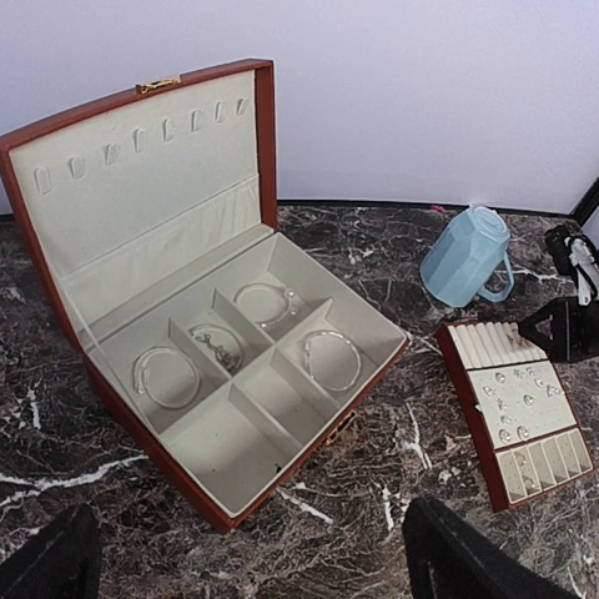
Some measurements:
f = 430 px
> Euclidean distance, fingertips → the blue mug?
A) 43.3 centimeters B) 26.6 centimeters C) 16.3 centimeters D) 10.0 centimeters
A)
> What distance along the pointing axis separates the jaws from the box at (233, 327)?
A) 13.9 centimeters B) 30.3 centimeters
B)
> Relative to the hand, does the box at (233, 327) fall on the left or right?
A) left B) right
A)
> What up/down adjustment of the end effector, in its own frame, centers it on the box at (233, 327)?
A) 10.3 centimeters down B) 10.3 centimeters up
A)
